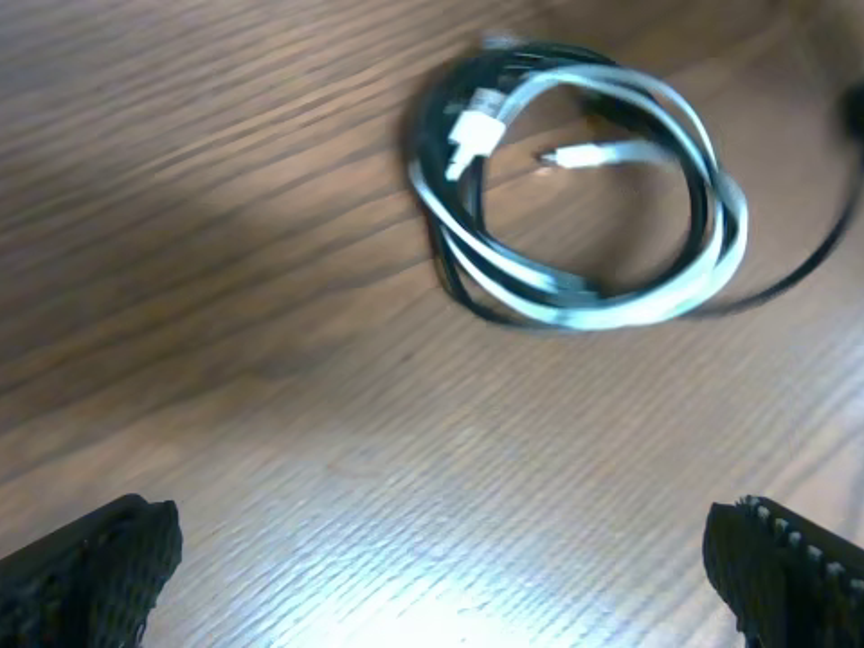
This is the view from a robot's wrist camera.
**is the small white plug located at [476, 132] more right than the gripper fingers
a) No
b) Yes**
b) Yes

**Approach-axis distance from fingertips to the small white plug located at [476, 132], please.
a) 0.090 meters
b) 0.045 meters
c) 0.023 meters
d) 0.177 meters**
d) 0.177 meters

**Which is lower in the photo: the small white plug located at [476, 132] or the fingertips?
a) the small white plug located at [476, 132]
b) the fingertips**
b) the fingertips

